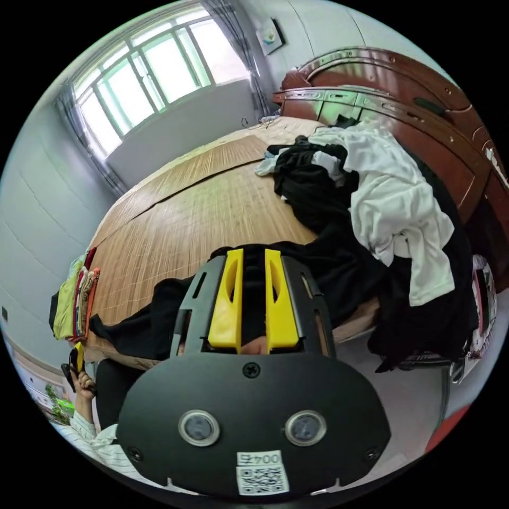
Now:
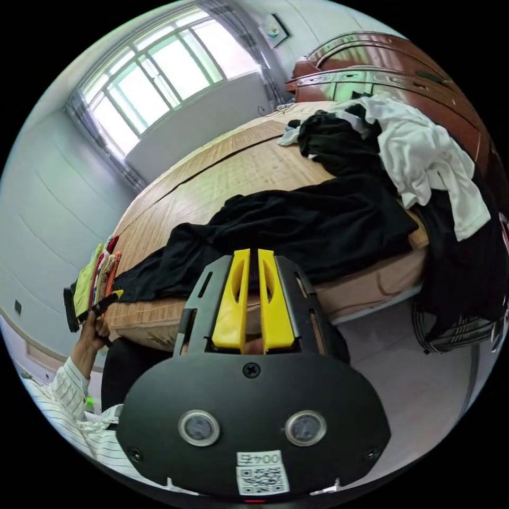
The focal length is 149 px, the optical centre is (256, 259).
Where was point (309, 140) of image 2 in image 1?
[282, 182]
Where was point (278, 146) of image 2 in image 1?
[254, 175]
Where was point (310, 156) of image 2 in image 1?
[283, 197]
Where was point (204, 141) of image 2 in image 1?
[186, 149]
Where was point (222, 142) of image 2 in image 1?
[203, 156]
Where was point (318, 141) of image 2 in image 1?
[290, 188]
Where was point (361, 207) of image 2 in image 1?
[317, 271]
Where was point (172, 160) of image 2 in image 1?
[152, 166]
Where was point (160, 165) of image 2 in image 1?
[140, 170]
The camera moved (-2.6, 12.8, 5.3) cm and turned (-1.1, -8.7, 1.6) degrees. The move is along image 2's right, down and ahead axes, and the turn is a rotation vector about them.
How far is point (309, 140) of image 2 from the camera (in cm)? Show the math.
Match in image 1: (282, 182)
Lens distortion: too large to triangulate
Estimated depth ≈ 40.2 cm
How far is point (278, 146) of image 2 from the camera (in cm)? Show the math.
Match in image 1: (254, 175)
Lens distortion: too large to triangulate
Estimated depth ≈ 61.2 cm
